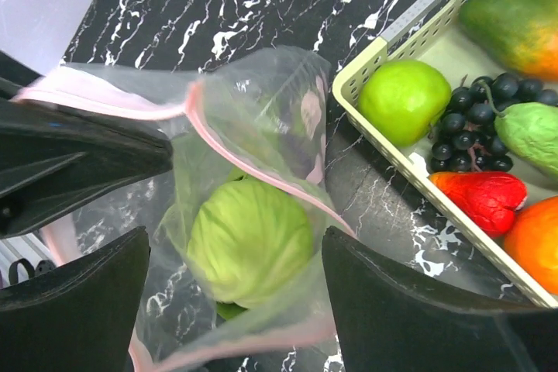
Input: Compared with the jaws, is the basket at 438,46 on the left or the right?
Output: From what I can see, right.
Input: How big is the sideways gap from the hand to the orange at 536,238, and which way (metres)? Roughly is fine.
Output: My estimate is 0.23 m right.
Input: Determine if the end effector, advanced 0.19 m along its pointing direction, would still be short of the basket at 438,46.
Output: Yes.
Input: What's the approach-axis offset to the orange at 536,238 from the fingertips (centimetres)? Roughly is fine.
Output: About 5 cm.
